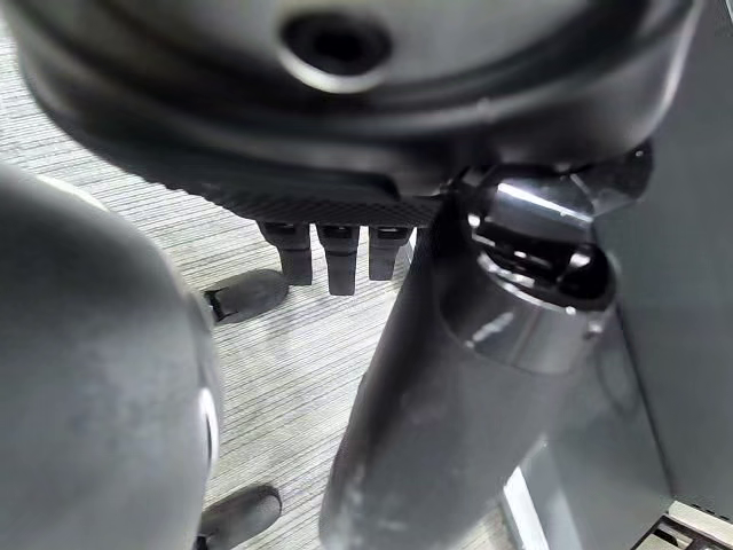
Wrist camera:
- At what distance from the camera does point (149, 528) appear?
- about 14.0 cm
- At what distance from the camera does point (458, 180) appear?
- about 6.3 cm
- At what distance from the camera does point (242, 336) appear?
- about 57.2 cm
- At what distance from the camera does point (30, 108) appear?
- about 48.8 cm
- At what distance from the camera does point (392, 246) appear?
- about 12.9 cm
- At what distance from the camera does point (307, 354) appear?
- about 60.5 cm
